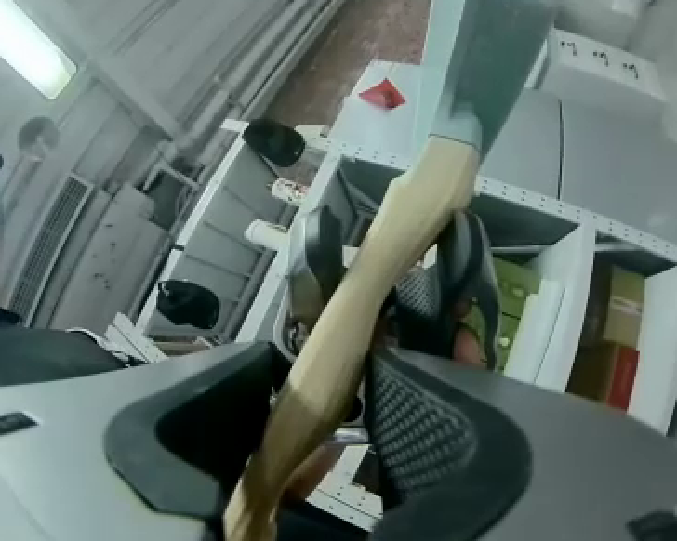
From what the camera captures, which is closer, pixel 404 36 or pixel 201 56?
pixel 201 56

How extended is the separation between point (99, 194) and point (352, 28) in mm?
2555

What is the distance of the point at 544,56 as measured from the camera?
0.991 meters

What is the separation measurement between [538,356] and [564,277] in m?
0.240

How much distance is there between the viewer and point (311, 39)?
199.9 centimetres

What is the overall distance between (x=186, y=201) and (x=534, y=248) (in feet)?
6.456

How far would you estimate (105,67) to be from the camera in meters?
0.925

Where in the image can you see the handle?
(380, 238)

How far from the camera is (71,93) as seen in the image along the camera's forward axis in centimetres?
95.0

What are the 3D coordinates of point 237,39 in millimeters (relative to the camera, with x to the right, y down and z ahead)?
(-856, -1902, 1775)

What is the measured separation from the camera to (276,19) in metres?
1.947

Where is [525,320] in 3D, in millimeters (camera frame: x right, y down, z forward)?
(623, 189, 874)

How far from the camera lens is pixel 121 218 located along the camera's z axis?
1.346 meters

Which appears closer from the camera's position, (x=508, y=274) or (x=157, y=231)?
(x=508, y=274)

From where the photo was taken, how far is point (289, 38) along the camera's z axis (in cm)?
183.5

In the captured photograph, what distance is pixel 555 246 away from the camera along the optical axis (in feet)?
2.802

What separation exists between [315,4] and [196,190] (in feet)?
7.098
